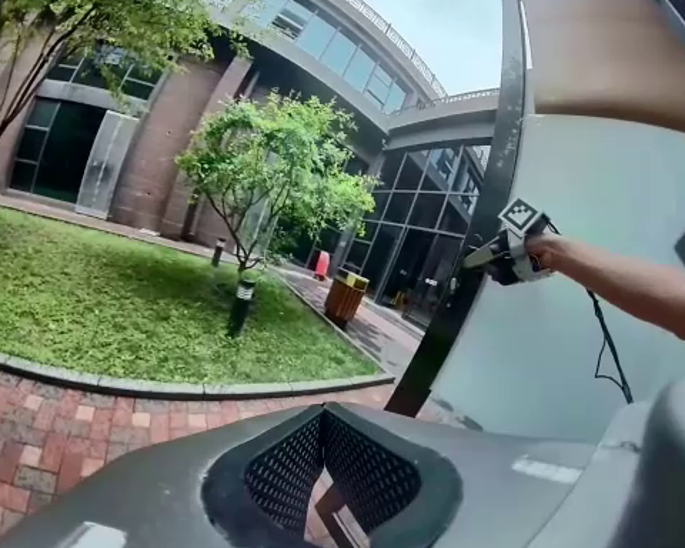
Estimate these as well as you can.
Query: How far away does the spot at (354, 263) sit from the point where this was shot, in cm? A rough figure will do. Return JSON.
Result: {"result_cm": 687}
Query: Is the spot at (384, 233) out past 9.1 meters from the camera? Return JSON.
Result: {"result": false}
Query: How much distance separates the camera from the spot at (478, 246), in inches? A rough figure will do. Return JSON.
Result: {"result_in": 20}
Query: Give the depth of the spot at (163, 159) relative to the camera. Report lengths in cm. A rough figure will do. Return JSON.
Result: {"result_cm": 377}
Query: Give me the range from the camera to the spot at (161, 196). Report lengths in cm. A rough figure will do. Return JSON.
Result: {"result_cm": 400}
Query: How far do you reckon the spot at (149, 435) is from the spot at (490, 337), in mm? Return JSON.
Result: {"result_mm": 1338}
